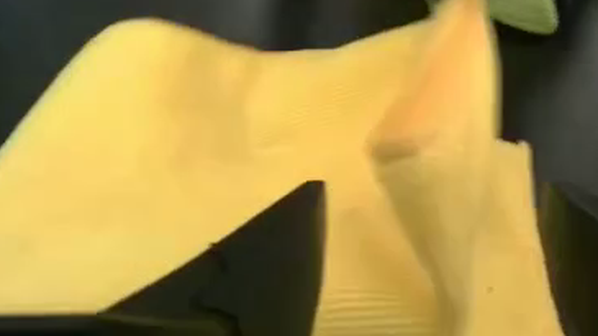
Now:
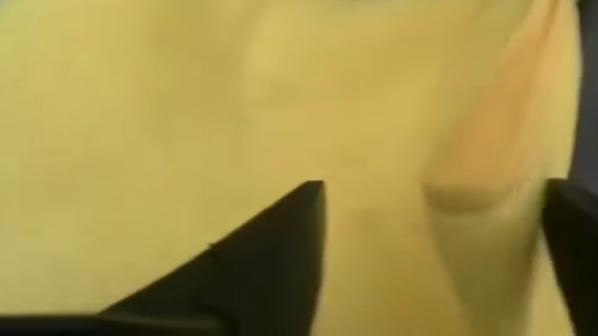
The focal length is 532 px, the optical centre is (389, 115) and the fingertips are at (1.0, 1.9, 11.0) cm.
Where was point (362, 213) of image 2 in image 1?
[349, 212]
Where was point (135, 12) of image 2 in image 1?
[159, 83]
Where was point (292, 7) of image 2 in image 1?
[280, 65]
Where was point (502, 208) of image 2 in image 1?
[428, 151]
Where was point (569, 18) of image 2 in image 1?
[481, 25]
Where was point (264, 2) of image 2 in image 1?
[257, 65]
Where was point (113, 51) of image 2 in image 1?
[143, 112]
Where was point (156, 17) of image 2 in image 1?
[176, 85]
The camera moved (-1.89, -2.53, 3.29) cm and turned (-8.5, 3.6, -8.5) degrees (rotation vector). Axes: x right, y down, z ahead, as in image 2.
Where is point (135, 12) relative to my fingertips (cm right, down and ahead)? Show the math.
In image 1: (159, 83)
Lens distortion: small
With the camera's turn undone = (159, 83) rotated by (8.5, -3.6, 8.5) degrees = (125, -38)
Parallax in y = -38 − 12 = -50 px
Pixels from centre = -38 − 115 = -153 px
Depth = (focal length × move down − pixels from centre × move ahead) / parallax = (532 × (-2.53) − (-153) × 3.29) / (-50) = (-1345.96 − (-503.37)) / (-50) = -842.59 / (-50) = 16.9 cm
Right of the camera = (x − centre x) × depth / focal length = (135 − 389) × 16.9 / 532 = -8.1 cm
Down from the camera = (y − centre y) × depth / focal length = (12 − 115) × 16.9 / 532 = -3.3 cm
Offset = (right, down, depth) − fingertips = (-8.1, -3.3, 16.9) − (1.0, 1.9, 11.0) = (-9.1, -5.2, 5.9) cm
Between the fingers? no
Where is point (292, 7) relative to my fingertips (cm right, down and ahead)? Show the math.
In image 1: (280, 65)
Lens distortion: small
With the camera's turn undone = (280, 65) rotated by (8.5, -3.6, 8.5) degrees = (256, -36)
Parallax in y = -36 − 7 = -43 px
Pixels from centre = -36 − 115 = -151 px
Depth = (focal length × move down − pixels from centre × move ahead) / parallax = (532 × (-2.53) − (-151) × 3.29) / (-43) = (-1345.96 − (-496.79)) / (-43) = -849.17 / (-43) = 19.7 cm
Right of the camera = (x − centre x) × depth / focal length = (292 − 389) × 19.7 / 532 = -3.6 cm
Down from the camera = (y − centre y) × depth / focal length = (7 − 115) × 19.7 / 532 = -4.0 cm
Offset = (right, down, depth) − fingertips = (-3.6, -4.0, 19.7) − (1.0, 1.9, 11.0) = (-4.6, -5.9, 8.7) cm
Between the fingers? no
